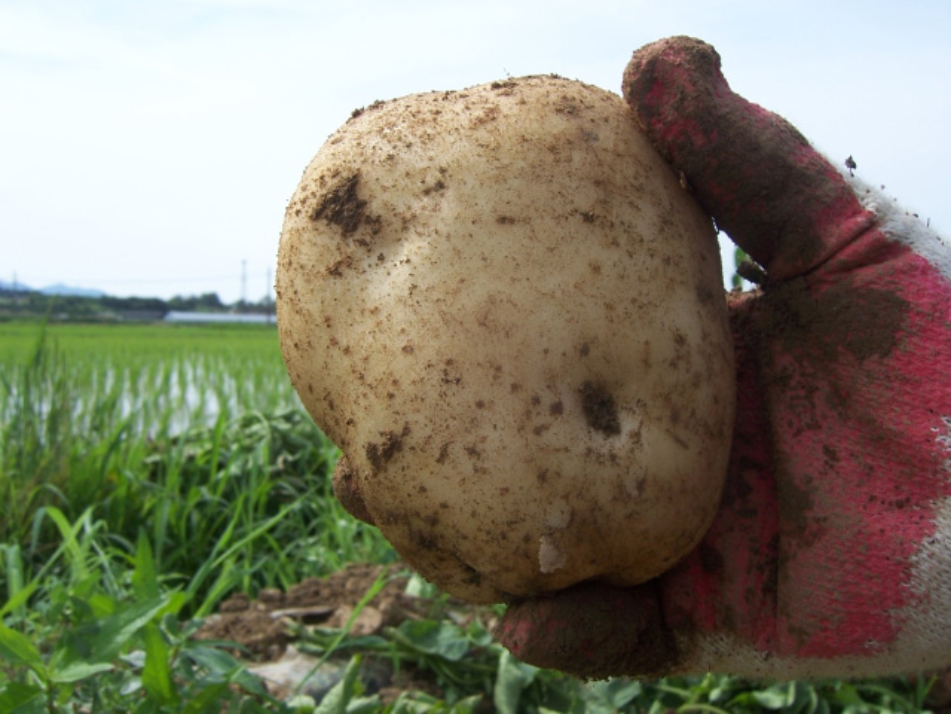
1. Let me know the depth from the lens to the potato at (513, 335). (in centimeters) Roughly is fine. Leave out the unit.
31
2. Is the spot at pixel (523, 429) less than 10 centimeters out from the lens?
no
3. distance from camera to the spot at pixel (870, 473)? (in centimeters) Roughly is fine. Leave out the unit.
32
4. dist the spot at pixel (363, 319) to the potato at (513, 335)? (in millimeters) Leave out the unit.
37
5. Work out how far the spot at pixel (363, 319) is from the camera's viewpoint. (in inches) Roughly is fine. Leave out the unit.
13
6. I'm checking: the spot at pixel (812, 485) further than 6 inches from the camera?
yes
